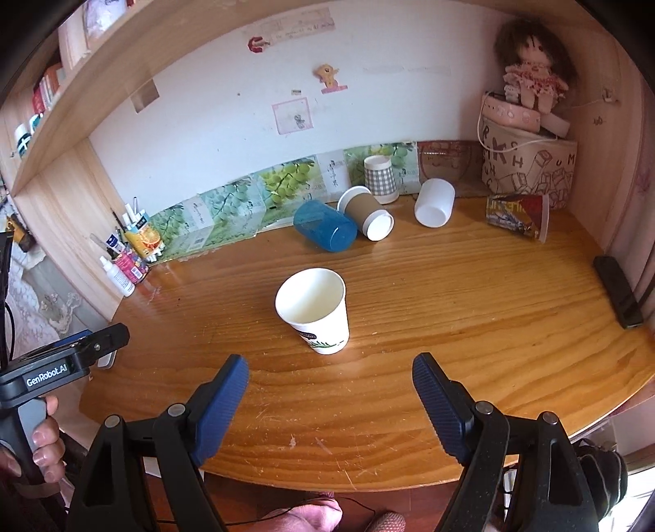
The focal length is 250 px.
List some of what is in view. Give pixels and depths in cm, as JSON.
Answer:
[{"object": "wooden table", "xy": [450, 327], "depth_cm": 28.1}, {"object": "checked cup", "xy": [381, 177], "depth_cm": 44.1}, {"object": "brown sleeved cup", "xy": [366, 214], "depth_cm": 38.1}, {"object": "colourful cup", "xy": [520, 214], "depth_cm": 30.8}, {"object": "blue cup", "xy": [326, 224], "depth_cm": 38.7}, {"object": "white cup", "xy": [433, 202], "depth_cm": 36.9}]

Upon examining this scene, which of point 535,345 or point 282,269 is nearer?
point 535,345

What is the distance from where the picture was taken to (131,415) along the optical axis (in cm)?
28.1

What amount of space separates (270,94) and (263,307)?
0.406 meters

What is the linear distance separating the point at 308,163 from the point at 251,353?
0.398 m

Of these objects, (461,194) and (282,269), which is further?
(461,194)

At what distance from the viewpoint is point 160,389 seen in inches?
12.06

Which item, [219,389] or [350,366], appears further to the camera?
[350,366]

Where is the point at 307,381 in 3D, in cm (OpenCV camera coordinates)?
(-2.8, 10.7, 27.9)

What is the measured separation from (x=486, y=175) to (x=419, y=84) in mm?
249

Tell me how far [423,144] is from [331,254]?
1.038ft

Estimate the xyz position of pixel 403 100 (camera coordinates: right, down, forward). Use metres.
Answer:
(0.140, -0.369, 0.378)

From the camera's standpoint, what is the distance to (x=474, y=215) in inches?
15.94

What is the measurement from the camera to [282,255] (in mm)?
442

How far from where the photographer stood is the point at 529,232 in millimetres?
312

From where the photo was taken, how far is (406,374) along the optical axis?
258 millimetres

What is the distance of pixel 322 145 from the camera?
0.464 m

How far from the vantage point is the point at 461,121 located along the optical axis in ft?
1.290
